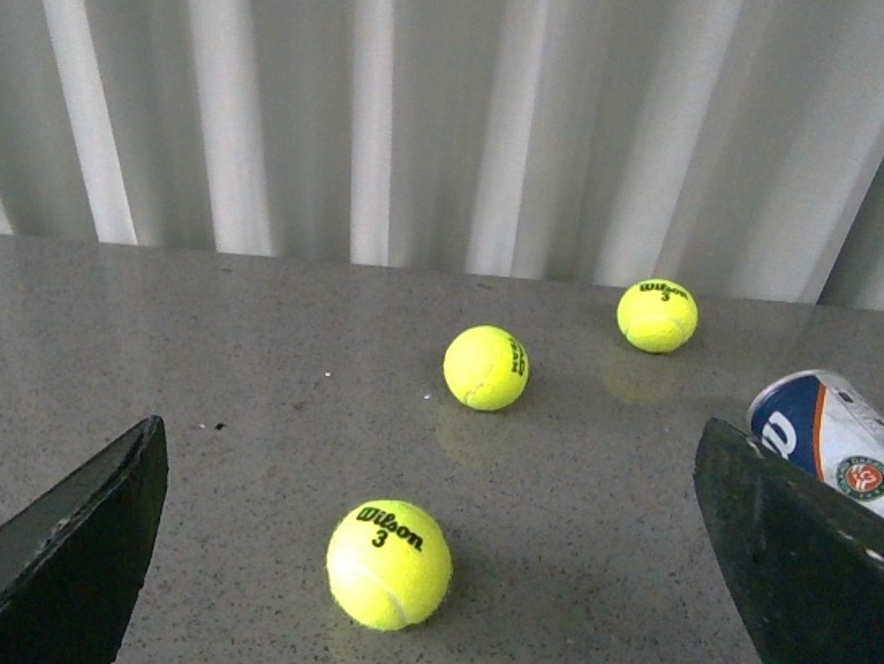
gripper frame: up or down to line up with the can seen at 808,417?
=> down
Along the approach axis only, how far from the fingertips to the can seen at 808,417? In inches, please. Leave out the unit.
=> 9.3
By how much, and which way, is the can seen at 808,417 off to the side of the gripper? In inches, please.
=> 10.6 right
